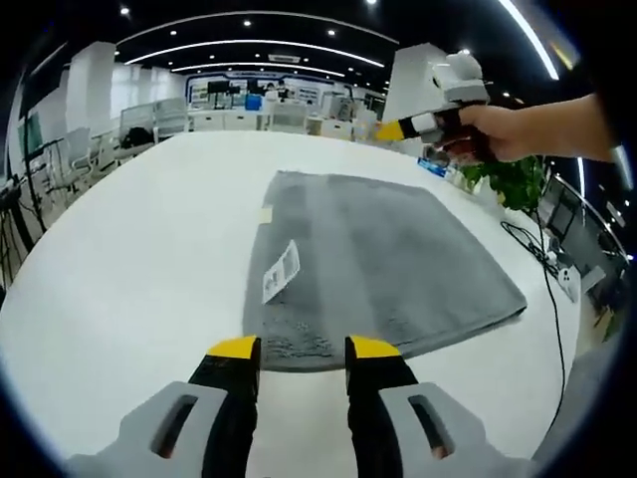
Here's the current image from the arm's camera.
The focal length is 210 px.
nearer the camera? point column 179, row 339 or point column 288, row 240 Point column 179, row 339, I think.
How far is the white label @ column 282, row 271 located from the grey towel @ column 379, row 259? A rough figure will do. 5 inches
Of the white label @ column 282, row 271 and the grey towel @ column 379, row 259, which lies nearer to the camera? It's the white label.
Point column 218, row 224 and point column 177, row 178: which one is nearer to the camera? Going with point column 218, row 224.
